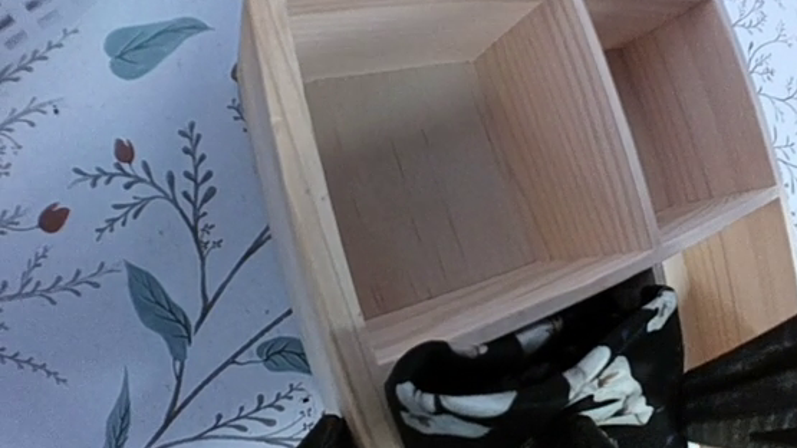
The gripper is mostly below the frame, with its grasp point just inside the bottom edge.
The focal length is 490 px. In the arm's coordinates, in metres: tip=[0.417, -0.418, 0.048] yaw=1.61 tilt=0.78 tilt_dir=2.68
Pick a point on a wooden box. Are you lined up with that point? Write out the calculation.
Wooden box: pixel (490, 141)
Spot straight below the gripper: (456, 439)
Offset right in the picture ≈ 0.031 m
Offset up in the picture ≈ 0.081 m
Picture right, in the arm's axes = (cos(yaw), sin(yaw)) = (cos(1.61), sin(1.61)) = (-0.039, 0.999)
Picture up, in the arm's axes = (-sin(yaw), cos(yaw)) = (-0.999, -0.039)
Move = offset right × picture right + offset up × picture up = 0.031 × (-0.039, 0.999) + 0.081 × (-0.999, -0.039) = (-0.082, 0.028) m
Goal = tip + move = (0.417, -0.418) + (-0.082, 0.028) = (0.335, -0.390) m
Distance to move = √((-0.082)² + 0.028²) = 0.087 m
Lined up (within 0.02 m)? 0.087 ≥ 0.02, so no
